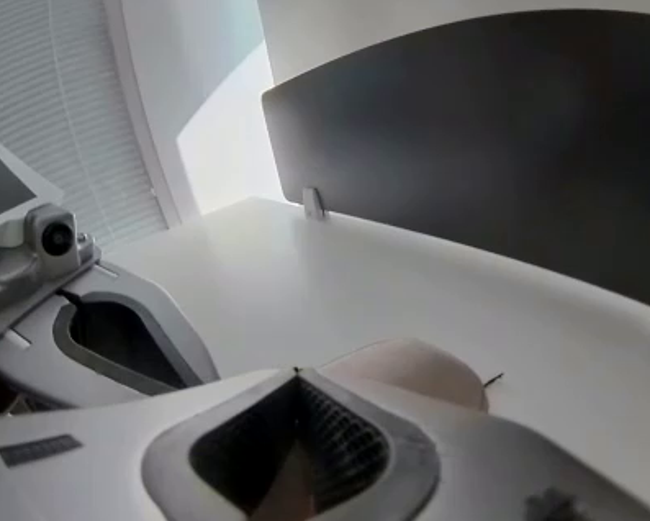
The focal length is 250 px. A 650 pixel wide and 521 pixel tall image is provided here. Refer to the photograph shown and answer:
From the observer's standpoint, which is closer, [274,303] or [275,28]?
[274,303]

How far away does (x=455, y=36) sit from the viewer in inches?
6.43

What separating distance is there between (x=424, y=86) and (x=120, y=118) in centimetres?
67.6

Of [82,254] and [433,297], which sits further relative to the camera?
[433,297]

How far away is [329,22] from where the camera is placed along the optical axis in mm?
401

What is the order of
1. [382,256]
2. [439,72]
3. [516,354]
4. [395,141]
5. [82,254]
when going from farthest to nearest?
[382,256]
[395,141]
[439,72]
[516,354]
[82,254]

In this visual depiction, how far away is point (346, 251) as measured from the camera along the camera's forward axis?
1.144 feet

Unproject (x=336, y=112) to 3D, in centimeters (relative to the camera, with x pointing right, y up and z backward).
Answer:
(1.9, 20.8, -31.3)

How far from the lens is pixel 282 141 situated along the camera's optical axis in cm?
44.2

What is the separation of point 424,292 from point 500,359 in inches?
3.93

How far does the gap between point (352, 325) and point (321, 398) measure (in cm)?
14.7

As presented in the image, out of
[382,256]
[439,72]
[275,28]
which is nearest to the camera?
[439,72]

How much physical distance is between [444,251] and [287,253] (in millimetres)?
223

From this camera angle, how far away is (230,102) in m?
0.598

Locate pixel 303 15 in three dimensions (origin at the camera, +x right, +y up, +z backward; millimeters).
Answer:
(-38, 577, -428)

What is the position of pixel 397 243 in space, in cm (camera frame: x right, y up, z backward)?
(10.2, 2.4, -34.3)

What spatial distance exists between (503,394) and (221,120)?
31.15 inches

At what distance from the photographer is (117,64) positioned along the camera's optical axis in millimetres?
377

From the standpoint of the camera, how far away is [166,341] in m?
0.110

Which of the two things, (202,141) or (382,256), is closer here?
(382,256)

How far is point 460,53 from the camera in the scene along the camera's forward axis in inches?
6.71

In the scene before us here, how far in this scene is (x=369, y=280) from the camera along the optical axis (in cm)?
28.7
